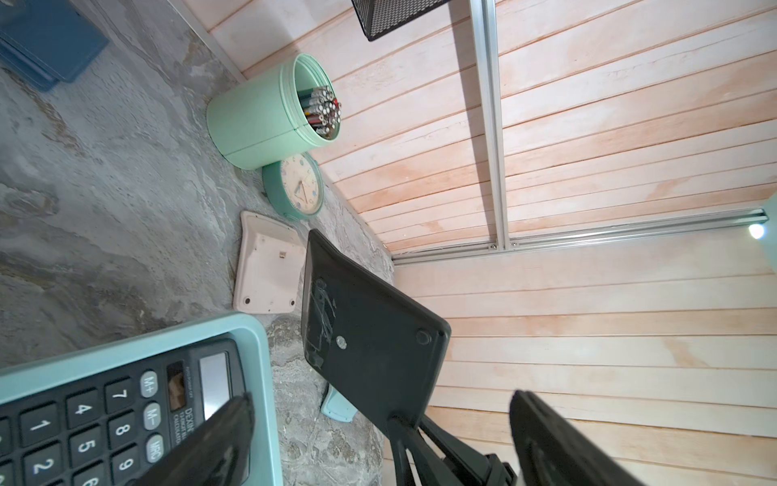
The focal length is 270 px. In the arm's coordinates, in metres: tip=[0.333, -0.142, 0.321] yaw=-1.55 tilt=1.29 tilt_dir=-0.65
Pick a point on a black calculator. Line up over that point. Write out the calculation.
Black calculator: at (87, 432)
Where the gripper would land: (97, 386)
Offset right in the image ≈ 0.004 m
Offset up in the image ≈ -0.024 m
Image right, in the arm's axes = (cos(yaw), sin(yaw)) = (cos(-1.55), sin(-1.55)) = (0.021, -1.000)
Image up, in the arm's axes = (-sin(yaw), cos(yaw)) = (1.000, 0.021)
Move = offset right × image right + offset up × image up = 0.004 × (0.021, -1.000) + (-0.024) × (1.000, 0.021) = (-0.024, -0.005) m
Target = tip + move = (0.333, -0.142) + (-0.024, -0.005) = (0.309, -0.147) m
Distance to move = √((-0.024)² + (-0.005)²) = 0.025 m
Already lined up (within 0.02 m)? 0.025 ≥ 0.02, so no
